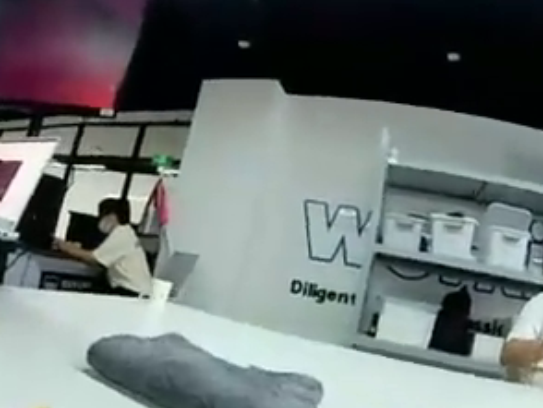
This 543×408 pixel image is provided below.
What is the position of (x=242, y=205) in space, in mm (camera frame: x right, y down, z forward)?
(-225, 15, 3105)

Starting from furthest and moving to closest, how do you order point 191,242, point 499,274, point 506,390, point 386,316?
1. point 191,242
2. point 386,316
3. point 499,274
4. point 506,390

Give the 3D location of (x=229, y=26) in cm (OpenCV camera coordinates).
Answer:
(-27.2, -138.6, 282.1)

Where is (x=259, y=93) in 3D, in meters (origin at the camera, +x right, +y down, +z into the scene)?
(-0.081, -0.956, 3.293)

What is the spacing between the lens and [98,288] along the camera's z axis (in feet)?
8.356

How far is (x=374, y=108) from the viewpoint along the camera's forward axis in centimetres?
319.9

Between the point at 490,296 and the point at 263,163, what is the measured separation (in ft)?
6.803

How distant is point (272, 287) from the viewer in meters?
3.034

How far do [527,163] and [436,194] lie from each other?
0.917 m

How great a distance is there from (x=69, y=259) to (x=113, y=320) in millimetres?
1898

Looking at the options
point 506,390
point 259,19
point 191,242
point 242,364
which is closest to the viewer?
point 242,364

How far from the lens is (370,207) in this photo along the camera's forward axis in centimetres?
300.3

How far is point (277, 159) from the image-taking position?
3269mm

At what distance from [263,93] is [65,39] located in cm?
259.2

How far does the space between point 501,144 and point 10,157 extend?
328.7 centimetres

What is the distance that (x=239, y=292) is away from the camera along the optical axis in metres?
2.982

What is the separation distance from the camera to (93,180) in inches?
173.57

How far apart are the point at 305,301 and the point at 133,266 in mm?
1324

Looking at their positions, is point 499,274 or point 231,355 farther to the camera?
point 499,274

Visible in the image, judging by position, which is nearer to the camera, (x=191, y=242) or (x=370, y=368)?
(x=370, y=368)

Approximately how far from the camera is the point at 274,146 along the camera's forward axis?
3242 mm

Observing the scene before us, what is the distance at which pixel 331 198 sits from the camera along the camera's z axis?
3.100m

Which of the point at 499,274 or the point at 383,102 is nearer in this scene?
the point at 499,274
